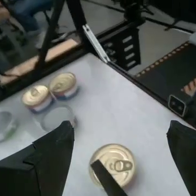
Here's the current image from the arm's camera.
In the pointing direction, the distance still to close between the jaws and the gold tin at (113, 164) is 17.9 centimeters.
